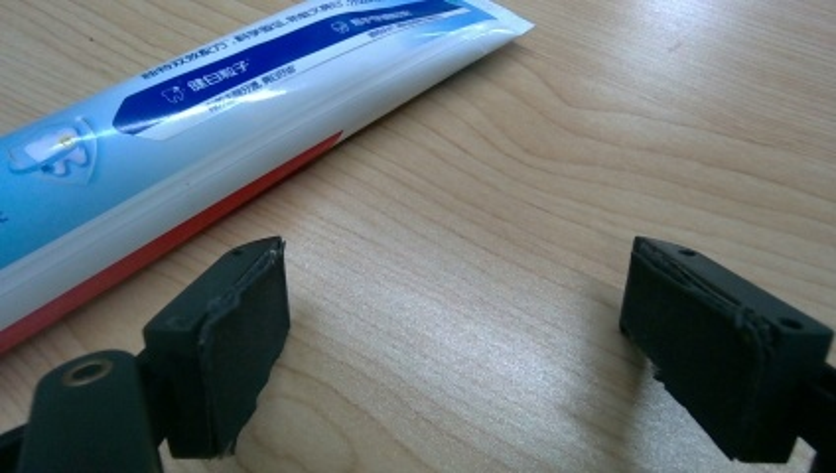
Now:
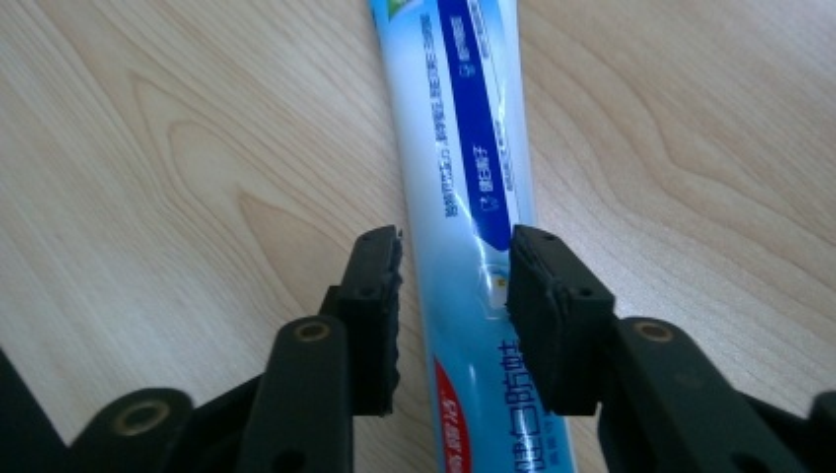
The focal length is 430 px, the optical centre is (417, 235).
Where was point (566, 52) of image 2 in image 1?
hidden
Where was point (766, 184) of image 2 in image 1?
[670, 105]
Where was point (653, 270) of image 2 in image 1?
[593, 214]
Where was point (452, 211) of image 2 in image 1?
moved
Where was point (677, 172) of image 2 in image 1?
[577, 113]
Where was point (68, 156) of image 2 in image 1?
out of view
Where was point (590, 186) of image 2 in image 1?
[489, 144]
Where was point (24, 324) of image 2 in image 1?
out of view
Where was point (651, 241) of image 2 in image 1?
[578, 184]
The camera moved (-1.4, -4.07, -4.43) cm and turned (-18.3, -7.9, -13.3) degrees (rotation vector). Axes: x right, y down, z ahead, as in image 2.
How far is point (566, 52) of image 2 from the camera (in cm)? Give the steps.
Same point in image 1: hidden, so can't triangulate
Estimated depth ≈ 16.6 cm
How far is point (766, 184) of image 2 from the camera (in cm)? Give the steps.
Same point in image 1: (670, 105)
Lens distortion: small
With the camera's turn undone = (670, 105) rotated by (18.3, 7.9, 13.3) degrees = (855, 0)
Shift in y = 0 - 184 = -184 px
Pixels from centre = 0 - 235 = -235 px
Depth = (focal length * move down - pixels from centre * move ahead) / shift = (430 * (-4.07) - (-235) * (-4.43)) / (-184) = (-1750.1 - 1041.05) / (-184) = -2791.15 / (-184) = 15.2 cm
